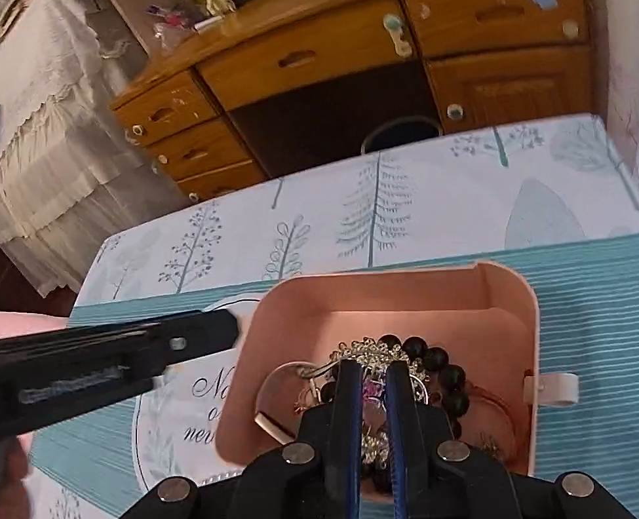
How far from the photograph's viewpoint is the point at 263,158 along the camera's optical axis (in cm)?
107.7

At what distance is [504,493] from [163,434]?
311 mm

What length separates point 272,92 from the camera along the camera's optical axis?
0.86 metres

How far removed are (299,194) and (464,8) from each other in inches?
20.04

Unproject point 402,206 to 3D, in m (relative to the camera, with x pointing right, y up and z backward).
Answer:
(0.069, 0.044, -0.331)

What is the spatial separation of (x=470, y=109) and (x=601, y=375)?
71.1 centimetres

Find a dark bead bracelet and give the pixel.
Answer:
(447, 371)

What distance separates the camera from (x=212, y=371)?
317 millimetres

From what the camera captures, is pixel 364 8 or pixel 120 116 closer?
pixel 364 8

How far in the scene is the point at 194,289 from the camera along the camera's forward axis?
15.41 inches

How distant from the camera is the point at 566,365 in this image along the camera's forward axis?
19.6 centimetres

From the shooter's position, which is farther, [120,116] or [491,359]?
[120,116]

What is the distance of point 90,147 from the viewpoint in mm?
1063

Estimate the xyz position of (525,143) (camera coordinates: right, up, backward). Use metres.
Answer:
(0.179, 0.105, -0.313)

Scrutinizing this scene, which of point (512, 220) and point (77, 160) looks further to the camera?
point (77, 160)

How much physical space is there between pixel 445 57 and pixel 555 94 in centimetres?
23.6

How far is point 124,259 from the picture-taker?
0.51 metres

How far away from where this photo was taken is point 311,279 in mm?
265

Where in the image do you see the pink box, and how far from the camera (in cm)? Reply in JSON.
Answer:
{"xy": [484, 286], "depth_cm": 22.3}
